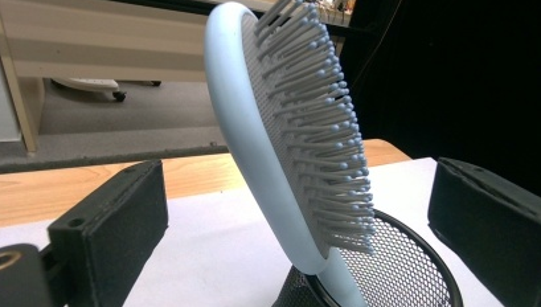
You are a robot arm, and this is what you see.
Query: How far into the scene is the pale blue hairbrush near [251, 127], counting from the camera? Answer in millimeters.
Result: That's 81 mm.
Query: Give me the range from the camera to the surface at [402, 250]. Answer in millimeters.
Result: 182 mm.
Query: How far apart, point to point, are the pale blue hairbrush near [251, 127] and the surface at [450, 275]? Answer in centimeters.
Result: 15 cm
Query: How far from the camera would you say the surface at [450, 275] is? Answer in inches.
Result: About 6 in.
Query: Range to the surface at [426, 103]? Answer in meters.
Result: Looks like 1.26 m.
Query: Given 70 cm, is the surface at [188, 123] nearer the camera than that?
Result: No.
